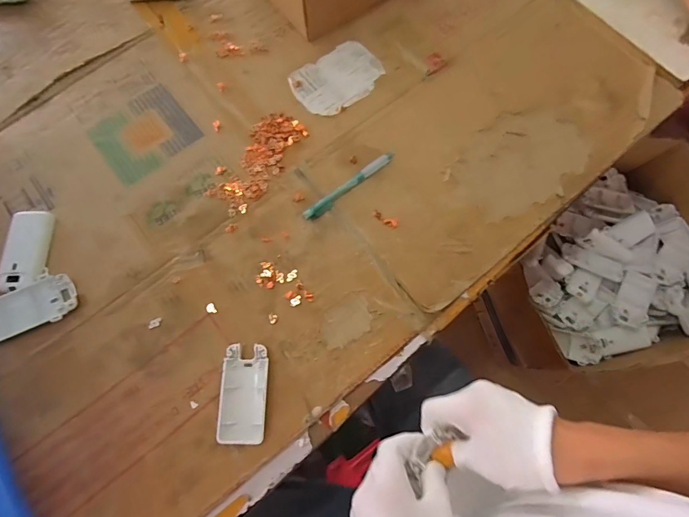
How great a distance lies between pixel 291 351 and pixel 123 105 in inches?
14.66

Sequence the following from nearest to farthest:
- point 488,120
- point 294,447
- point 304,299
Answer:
point 294,447 < point 304,299 < point 488,120

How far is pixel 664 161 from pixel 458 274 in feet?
1.60

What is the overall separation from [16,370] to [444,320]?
446 millimetres

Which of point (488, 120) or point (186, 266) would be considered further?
point (488, 120)

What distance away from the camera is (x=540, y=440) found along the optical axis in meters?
0.30

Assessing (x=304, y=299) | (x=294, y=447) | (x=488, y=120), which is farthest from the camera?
(x=488, y=120)

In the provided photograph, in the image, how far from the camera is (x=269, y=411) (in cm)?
41.0

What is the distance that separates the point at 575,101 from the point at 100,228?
1.972 ft

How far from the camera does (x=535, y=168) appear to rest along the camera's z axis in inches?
19.51

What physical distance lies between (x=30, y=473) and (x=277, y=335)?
0.26 metres

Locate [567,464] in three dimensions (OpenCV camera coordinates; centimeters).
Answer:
(16.2, 15.0, 29.6)

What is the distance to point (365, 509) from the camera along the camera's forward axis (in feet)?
1.02

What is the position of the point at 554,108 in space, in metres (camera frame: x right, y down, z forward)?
(0.268, -0.191, 0.525)

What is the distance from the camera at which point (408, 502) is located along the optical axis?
1.007ft

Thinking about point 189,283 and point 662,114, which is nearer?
point 189,283

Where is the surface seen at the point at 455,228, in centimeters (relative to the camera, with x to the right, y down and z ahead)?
(12.7, -3.4, 46.8)

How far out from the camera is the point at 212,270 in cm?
45.3

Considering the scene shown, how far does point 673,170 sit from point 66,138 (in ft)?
2.93

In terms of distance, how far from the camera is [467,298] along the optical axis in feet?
1.49

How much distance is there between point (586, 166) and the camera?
1.623ft

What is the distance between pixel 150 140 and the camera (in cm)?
49.6

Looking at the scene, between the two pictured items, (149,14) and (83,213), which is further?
(149,14)
